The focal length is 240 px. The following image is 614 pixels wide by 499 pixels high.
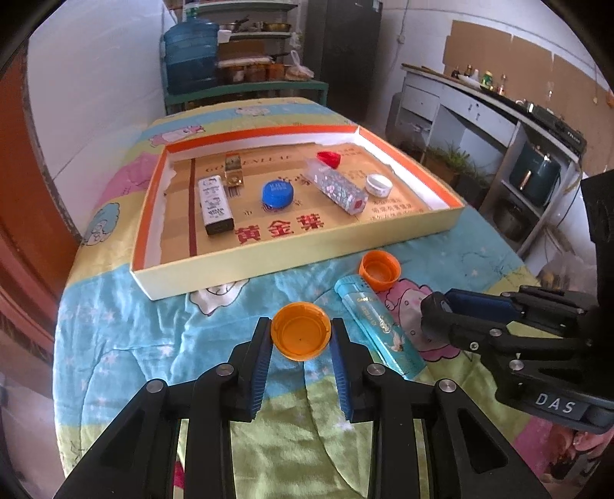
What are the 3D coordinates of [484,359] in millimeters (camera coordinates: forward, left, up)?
(86, -92, -49)

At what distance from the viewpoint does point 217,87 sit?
0.811 meters

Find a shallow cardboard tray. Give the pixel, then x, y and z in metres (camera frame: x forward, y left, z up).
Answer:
(292,265), at (0.170, 0.008, -0.002)

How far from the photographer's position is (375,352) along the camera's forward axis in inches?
5.23

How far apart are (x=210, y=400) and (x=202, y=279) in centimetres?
9.7

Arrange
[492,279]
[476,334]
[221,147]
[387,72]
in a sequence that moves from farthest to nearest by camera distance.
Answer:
[387,72]
[221,147]
[492,279]
[476,334]

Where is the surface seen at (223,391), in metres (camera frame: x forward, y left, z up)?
(0.070, 0.027, -0.044)

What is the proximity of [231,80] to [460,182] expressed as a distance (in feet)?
4.346

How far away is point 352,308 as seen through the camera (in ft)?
0.480

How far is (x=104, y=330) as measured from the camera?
0.400ft

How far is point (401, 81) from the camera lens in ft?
5.160

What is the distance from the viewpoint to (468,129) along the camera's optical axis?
1095 mm

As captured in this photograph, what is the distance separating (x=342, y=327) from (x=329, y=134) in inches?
12.45

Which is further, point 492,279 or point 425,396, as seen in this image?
point 492,279

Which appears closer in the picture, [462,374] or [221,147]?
[462,374]

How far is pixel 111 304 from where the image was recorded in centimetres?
13.5

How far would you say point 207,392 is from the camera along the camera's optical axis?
0.066 m

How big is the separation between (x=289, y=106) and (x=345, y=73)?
1.793 meters

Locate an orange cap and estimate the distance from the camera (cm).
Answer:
[300, 336], 11.8 cm
